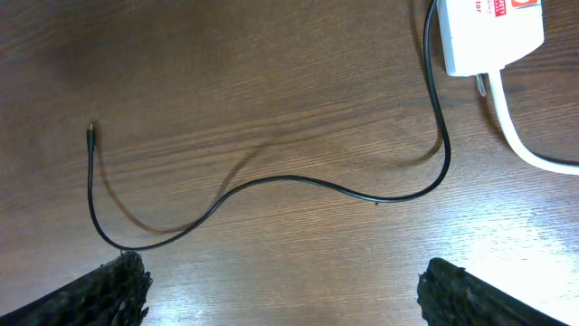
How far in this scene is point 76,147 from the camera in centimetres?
34.7

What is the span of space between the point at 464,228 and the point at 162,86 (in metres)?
0.34

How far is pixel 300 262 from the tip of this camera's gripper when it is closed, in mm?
236

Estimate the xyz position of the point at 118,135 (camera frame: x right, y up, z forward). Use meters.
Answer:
(-0.192, 0.030, 0.333)

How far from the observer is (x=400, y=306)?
0.31 m

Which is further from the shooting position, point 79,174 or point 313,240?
point 79,174

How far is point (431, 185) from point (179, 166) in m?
0.26

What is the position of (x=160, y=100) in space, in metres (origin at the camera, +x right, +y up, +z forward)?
(-0.137, 0.067, 0.316)

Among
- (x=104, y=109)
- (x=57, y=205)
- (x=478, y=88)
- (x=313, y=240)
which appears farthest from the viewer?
(x=57, y=205)

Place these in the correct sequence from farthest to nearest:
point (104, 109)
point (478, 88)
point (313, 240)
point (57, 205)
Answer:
1. point (57, 205)
2. point (104, 109)
3. point (313, 240)
4. point (478, 88)

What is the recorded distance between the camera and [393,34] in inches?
10.38

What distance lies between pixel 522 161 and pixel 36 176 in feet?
1.76

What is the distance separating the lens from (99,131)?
1.107ft

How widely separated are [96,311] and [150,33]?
306mm

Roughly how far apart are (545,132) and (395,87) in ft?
0.43

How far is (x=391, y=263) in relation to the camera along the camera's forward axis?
30.0 centimetres

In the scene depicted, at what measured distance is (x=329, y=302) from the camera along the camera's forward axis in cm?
32.0

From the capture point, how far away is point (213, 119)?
309mm

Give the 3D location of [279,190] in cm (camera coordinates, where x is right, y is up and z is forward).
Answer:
(-0.8, -3.0, 30.9)

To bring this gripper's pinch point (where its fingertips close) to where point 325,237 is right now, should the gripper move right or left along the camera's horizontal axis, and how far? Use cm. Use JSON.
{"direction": "right", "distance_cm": 4.0}

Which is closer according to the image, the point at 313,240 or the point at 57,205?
the point at 313,240

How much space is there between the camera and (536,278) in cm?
27.7

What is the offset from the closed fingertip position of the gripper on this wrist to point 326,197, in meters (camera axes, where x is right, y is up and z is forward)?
(0.040, -0.002, 0.205)

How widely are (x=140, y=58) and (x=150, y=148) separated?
9.7 centimetres

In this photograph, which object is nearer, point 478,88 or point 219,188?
point 478,88

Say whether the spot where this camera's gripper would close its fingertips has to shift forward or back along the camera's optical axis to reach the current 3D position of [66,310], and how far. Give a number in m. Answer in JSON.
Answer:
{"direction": "back", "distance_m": 0.032}

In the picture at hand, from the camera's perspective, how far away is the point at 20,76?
1.135 feet
